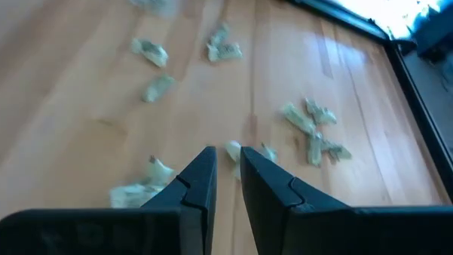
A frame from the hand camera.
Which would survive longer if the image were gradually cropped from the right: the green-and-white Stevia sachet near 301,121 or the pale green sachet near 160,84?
The pale green sachet

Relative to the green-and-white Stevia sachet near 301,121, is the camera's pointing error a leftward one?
Yes

